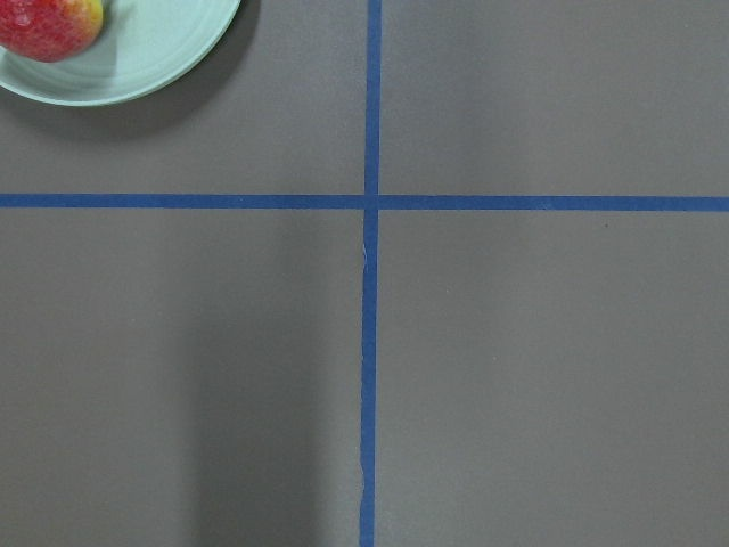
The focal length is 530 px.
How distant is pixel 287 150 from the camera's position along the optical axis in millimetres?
382

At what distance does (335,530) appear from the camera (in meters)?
0.37

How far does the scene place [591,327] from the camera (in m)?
0.37

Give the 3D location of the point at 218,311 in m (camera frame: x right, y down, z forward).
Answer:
(-0.105, 0.029, 0.377)

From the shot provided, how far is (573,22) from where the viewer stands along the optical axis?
0.38 metres

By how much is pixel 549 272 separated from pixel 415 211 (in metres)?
0.10

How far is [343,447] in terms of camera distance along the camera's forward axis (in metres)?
0.37

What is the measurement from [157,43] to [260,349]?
23.5 cm

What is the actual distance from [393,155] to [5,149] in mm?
287

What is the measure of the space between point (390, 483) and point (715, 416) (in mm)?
232

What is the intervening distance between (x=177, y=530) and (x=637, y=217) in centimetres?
39.4

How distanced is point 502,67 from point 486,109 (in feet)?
0.11

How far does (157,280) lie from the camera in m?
0.38

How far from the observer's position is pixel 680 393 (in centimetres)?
36.6

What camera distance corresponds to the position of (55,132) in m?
0.39

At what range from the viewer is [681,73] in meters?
0.38

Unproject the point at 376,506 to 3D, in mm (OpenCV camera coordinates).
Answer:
(8, 164, 367)

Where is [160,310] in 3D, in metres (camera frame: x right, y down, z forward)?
(-0.147, 0.028, 0.378)
